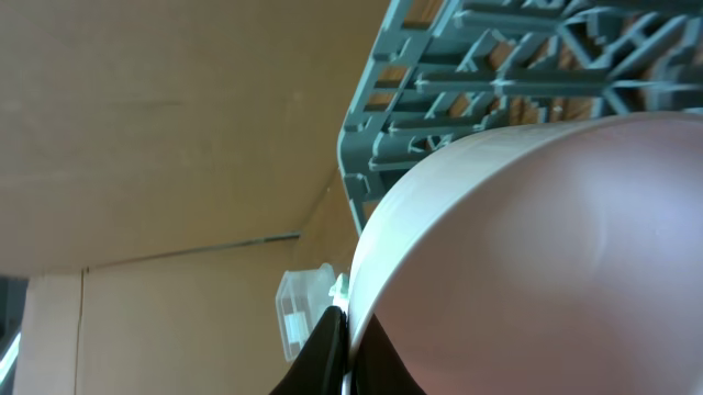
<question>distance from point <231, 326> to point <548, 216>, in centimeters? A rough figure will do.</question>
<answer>~115 centimeters</answer>
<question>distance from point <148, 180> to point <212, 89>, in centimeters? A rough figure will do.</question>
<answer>~26 centimeters</answer>
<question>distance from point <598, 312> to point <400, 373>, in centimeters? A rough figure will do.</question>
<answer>~10 centimeters</answer>
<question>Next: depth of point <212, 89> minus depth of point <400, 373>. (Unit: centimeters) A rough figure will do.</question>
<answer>~36 centimeters</answer>
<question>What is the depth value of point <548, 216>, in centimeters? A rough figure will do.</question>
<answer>~12 centimeters</answer>
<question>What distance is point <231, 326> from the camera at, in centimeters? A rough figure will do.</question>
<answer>~111 centimeters</answer>
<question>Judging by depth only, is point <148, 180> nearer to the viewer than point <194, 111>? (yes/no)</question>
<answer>no</answer>
